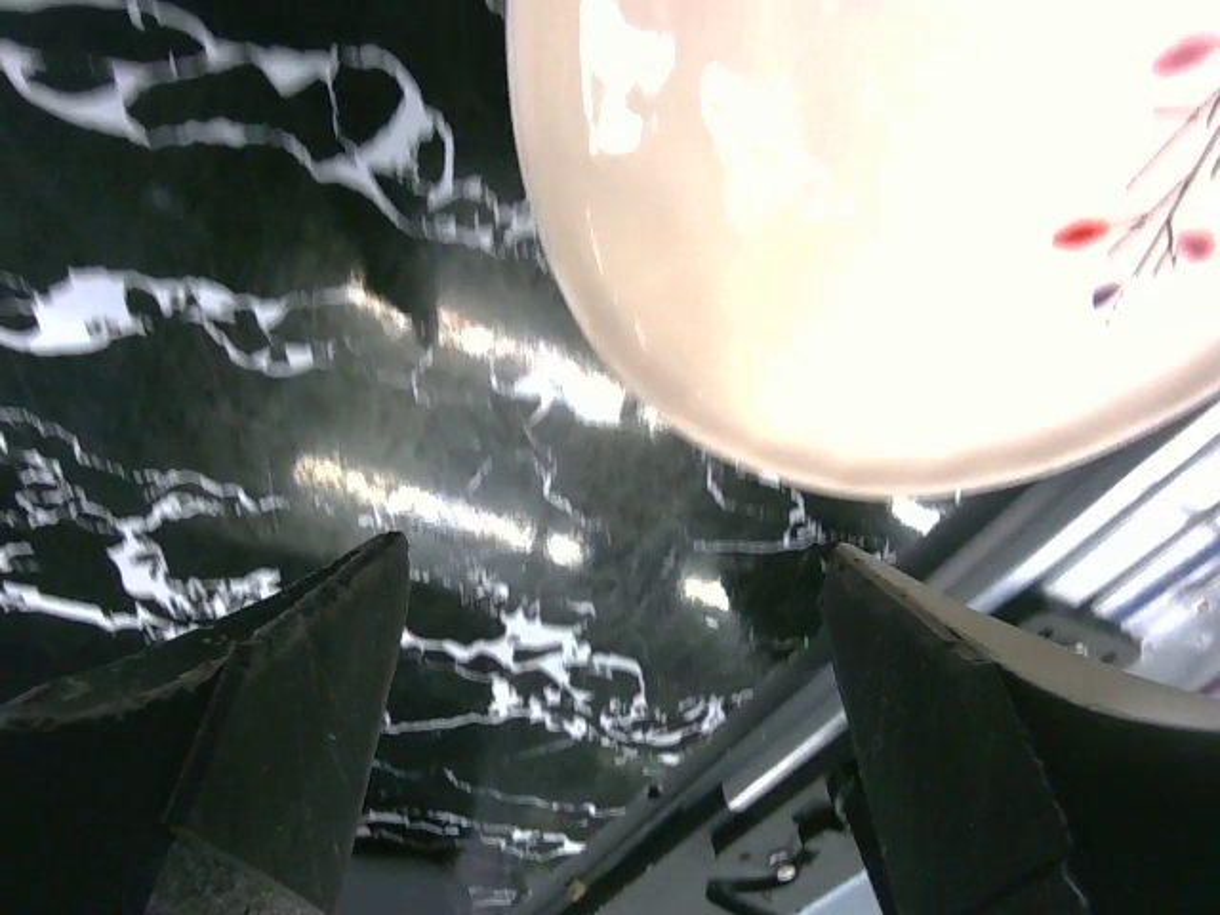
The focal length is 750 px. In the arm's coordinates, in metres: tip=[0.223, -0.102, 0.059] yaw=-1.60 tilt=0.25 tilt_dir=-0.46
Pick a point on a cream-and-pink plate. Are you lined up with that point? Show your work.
Cream-and-pink plate: pixel (891, 243)
Where the gripper would land: (588, 417)
Gap right in the picture: about 0.070 m
Gap up in the picture: about 0.043 m
Picture right, in the arm's axes = (cos(yaw), sin(yaw)) = (cos(-1.60), sin(-1.60)) = (-0.029, -1.000)
Picture up, in the arm's axes = (-sin(yaw), cos(yaw)) = (1.000, -0.029)
Move = gap right * picture right + gap up * picture up = 0.070 * (-0.029, -1.000) + 0.043 * (1.000, -0.029) = (0.041, -0.071) m
New position = tip + move = (0.223, -0.102) + (0.041, -0.071) = (0.264, -0.173) m
Length of the move = sqrt(0.041^2 + (-0.071)^2) = 0.082 m
Lined up (within 0.02 m)? 0.082 >= 0.02, so no
